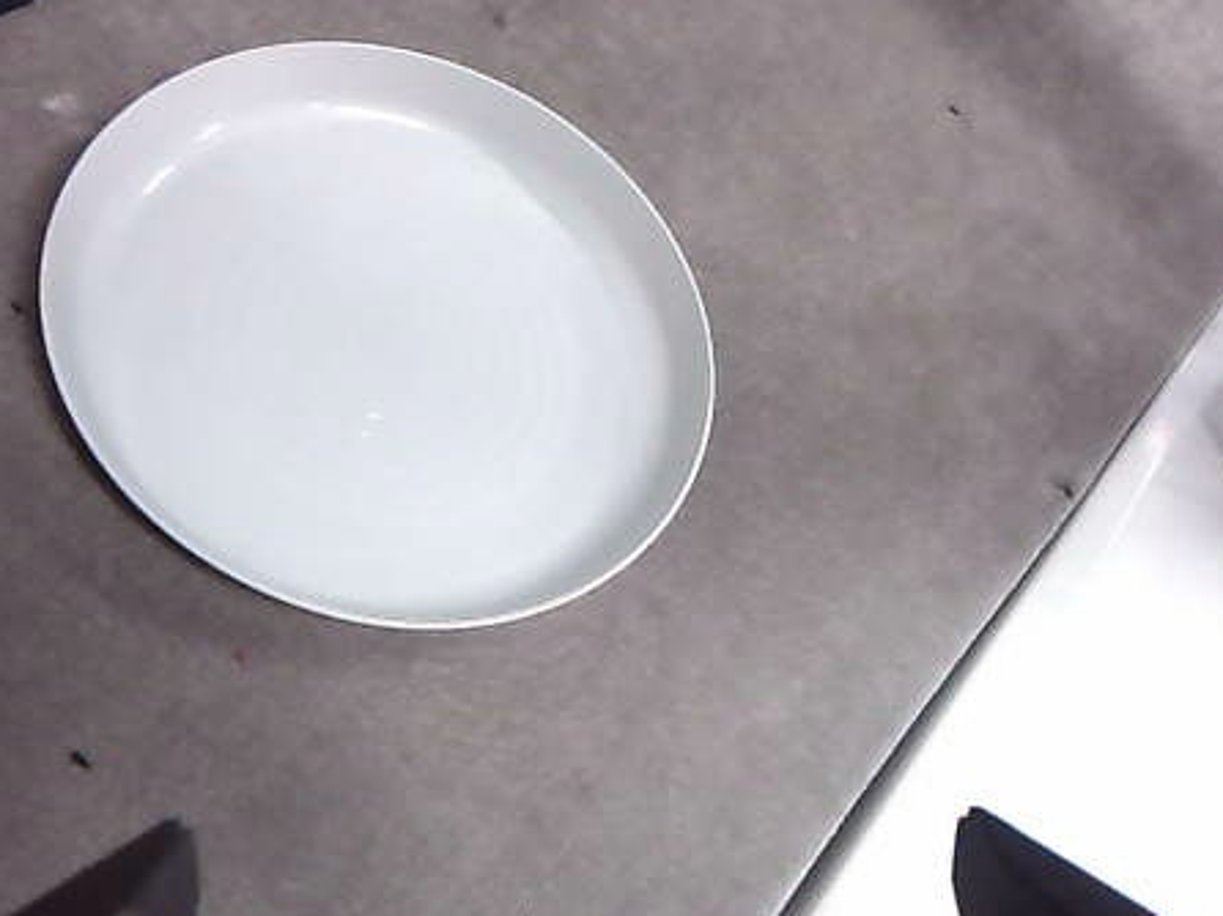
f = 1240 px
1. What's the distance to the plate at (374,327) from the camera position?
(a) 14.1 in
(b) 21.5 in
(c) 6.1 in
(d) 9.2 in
(a) 14.1 in
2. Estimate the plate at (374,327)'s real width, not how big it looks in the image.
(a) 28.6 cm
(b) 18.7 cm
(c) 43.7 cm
(b) 18.7 cm
